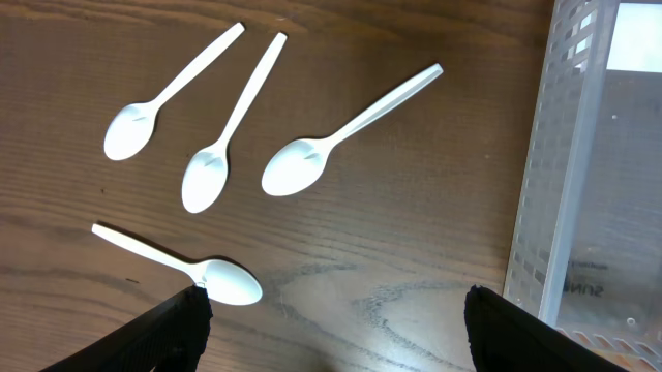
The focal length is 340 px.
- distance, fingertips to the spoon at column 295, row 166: 7 in.
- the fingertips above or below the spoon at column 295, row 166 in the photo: Below.
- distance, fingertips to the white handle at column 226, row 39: 10 in.
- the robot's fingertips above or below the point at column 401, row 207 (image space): Below.
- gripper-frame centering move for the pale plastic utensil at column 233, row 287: 3 in to the left; 5 in down.
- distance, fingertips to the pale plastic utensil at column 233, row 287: 9 in.
